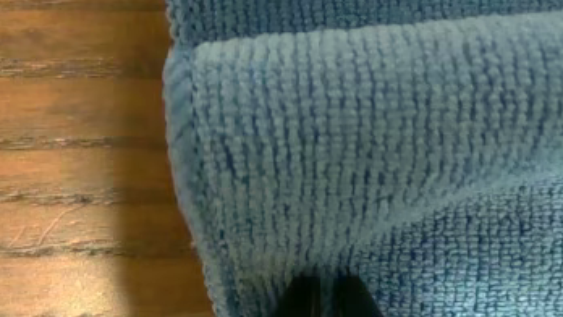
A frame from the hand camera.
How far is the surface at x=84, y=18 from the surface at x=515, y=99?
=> 73 mm.
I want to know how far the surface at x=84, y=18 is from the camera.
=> 92 mm.
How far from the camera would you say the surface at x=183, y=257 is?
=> 101 mm.
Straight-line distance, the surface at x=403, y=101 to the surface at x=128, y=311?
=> 65 mm.
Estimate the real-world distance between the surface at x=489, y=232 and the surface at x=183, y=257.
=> 55 mm.
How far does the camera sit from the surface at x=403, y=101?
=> 79 mm.
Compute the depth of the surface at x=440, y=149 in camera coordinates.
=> 81 mm.
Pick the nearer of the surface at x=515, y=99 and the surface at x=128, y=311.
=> The surface at x=515, y=99.
